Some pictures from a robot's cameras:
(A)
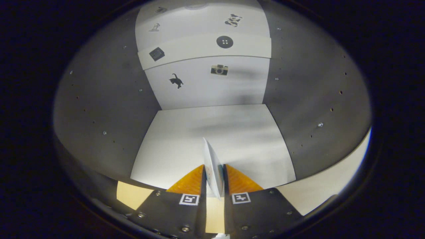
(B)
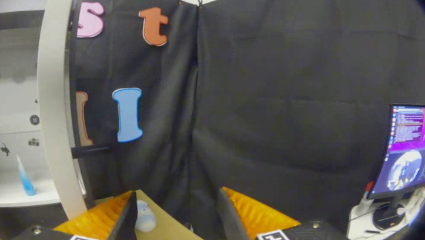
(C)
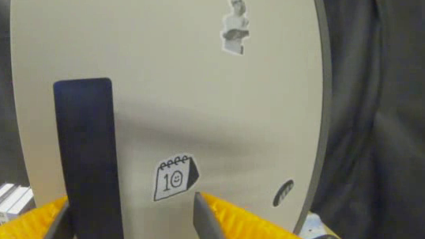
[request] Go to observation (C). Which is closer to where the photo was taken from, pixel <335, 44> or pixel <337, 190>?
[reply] pixel <335, 44>
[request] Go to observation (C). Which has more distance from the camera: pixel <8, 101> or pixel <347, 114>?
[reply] pixel <347, 114>
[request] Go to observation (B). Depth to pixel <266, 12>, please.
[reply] 87.8 cm
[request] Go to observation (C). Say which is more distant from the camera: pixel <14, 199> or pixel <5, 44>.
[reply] pixel <5, 44>
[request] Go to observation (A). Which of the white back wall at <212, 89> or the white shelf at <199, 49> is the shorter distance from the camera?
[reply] the white shelf
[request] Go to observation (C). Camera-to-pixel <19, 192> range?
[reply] 51.2 cm
